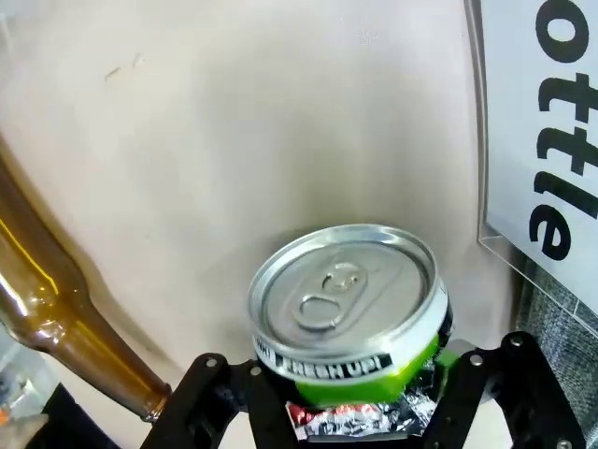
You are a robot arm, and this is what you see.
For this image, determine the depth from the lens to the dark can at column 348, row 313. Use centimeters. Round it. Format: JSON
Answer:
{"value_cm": 10}
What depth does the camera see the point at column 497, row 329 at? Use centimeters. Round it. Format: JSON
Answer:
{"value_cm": 15}
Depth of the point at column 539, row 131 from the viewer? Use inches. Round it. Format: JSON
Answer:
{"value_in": 3}
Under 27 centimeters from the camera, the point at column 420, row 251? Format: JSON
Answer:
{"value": true}
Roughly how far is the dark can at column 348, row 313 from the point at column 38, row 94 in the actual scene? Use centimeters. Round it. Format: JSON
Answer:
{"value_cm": 16}
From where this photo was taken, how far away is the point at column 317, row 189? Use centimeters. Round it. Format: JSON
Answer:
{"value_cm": 13}
